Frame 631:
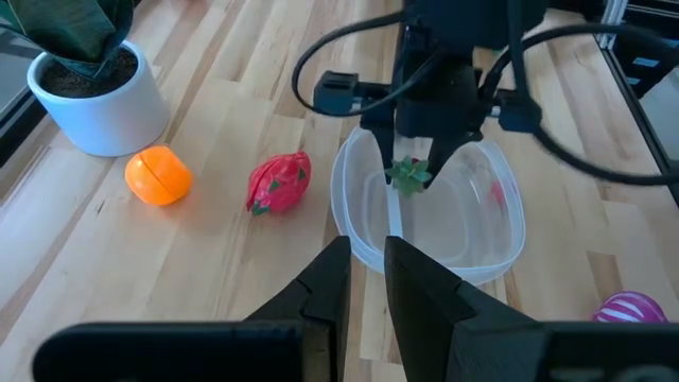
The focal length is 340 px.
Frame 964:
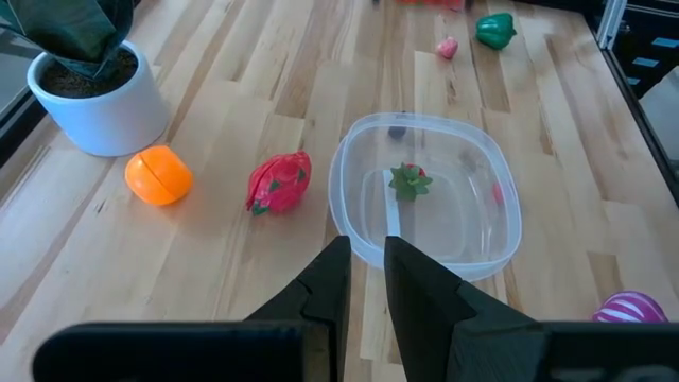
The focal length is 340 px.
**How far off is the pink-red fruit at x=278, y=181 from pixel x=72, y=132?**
Best guess: 0.204 m.

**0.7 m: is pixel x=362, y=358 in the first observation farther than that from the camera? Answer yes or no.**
No.

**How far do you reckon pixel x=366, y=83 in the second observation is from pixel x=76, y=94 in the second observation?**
approx 0.310 m

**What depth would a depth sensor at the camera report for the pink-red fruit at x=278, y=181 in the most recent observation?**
0.301 m from the camera.

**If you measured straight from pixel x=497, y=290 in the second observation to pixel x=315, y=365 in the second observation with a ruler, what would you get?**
Best guess: 0.318 m.

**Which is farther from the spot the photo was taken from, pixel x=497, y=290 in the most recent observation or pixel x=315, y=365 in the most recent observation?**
Pixel x=497, y=290 in the most recent observation is the more distant one.

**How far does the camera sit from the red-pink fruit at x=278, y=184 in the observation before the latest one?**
Maybe 0.301 m.

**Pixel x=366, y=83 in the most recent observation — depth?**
That's 0.449 m.

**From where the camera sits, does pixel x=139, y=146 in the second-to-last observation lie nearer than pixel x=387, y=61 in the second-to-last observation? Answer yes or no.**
Yes.

